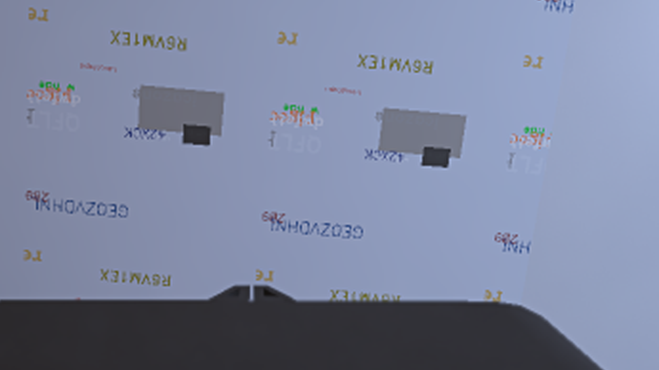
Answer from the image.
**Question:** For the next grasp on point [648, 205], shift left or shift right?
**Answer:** Easy: right.

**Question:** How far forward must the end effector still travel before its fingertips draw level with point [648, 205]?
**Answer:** Roughly 7.6 cm ahead of the tips.

